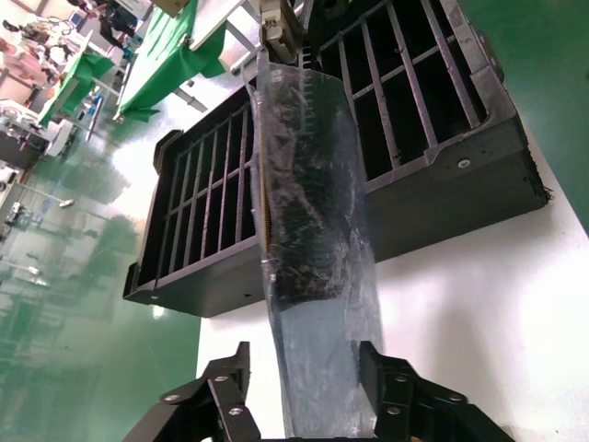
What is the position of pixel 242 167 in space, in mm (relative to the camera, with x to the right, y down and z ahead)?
(-75, -79, 547)

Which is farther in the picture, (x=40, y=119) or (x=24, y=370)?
(x=40, y=119)

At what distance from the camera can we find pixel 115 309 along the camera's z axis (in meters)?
2.64

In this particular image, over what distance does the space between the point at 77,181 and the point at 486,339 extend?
17.550 ft

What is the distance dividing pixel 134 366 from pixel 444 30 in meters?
2.38

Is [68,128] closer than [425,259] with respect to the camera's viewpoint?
No

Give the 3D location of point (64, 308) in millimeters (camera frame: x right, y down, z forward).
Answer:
(-2103, 830, 3311)

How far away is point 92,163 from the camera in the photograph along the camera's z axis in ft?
15.18

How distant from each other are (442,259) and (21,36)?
612.6 cm

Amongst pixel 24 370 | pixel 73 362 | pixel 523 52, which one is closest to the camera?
pixel 523 52

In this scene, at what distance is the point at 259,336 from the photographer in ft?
1.84

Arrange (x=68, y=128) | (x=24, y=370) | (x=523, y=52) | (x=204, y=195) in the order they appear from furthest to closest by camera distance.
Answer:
(x=68, y=128), (x=24, y=370), (x=523, y=52), (x=204, y=195)

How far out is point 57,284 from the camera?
12.100ft

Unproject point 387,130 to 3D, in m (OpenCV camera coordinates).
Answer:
(0.103, -0.095, 0.387)

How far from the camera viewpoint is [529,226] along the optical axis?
1.243 feet

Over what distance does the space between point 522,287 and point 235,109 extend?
504 mm

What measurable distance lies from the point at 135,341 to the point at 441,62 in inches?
95.12

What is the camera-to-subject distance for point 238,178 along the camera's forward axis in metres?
0.56

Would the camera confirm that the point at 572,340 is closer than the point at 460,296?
Yes

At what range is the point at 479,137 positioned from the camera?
285 mm

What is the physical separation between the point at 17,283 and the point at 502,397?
580.1cm

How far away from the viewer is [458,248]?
41.6 cm

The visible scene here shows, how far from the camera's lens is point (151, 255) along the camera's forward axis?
23.67 inches
